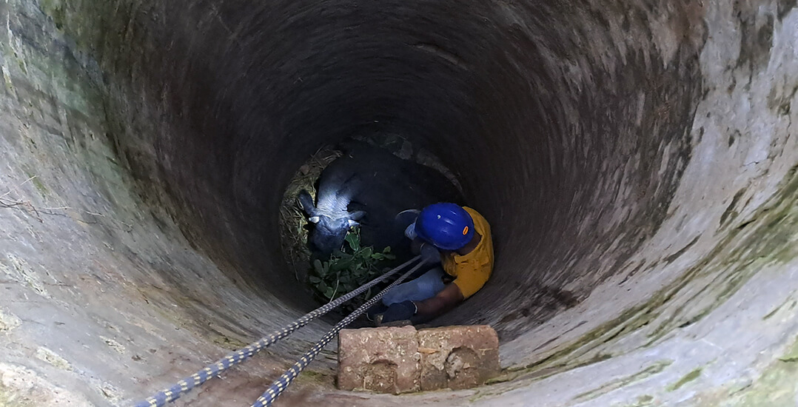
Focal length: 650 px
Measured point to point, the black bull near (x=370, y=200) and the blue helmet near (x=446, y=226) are 1.18 m apart.
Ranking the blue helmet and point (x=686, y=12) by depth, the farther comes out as the blue helmet.
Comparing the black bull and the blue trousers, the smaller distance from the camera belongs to the blue trousers.
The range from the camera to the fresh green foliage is 3.85 m.
